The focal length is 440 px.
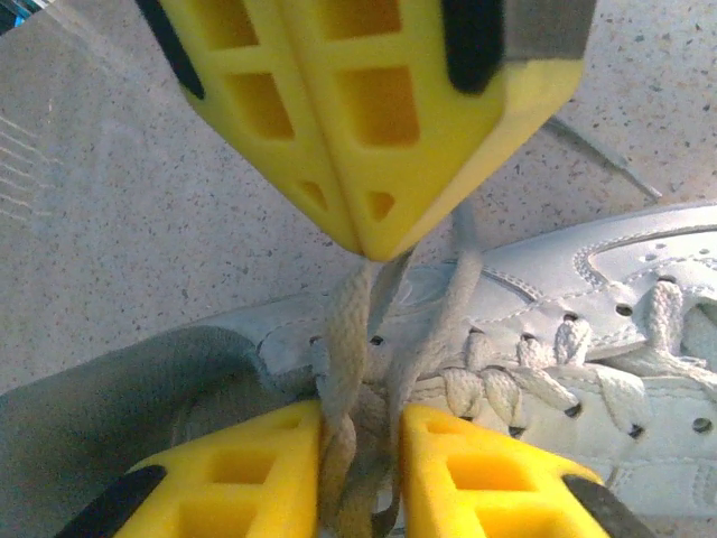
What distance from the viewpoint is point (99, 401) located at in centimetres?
13.7

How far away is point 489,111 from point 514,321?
0.083 m

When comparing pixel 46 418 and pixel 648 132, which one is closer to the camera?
pixel 46 418

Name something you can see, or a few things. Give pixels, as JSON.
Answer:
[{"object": "laces", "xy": [348, 325]}]

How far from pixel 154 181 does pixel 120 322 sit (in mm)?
101

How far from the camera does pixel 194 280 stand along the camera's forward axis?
0.261 meters

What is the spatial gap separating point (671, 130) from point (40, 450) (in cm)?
25.5

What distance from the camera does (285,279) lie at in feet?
0.771

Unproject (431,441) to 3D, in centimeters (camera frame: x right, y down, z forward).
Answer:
(1.2, 2.9, 7.3)

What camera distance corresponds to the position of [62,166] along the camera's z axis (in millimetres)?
361

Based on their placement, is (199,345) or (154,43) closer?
(199,345)

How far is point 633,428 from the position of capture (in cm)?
9.3

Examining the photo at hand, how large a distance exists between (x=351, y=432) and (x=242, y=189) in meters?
0.216

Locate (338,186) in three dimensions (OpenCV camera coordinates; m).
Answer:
(-0.003, -0.012, 0.063)

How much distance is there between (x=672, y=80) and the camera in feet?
0.614

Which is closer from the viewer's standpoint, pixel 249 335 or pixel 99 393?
pixel 249 335

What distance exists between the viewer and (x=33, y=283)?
32.6 cm

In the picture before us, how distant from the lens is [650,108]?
18.7 centimetres
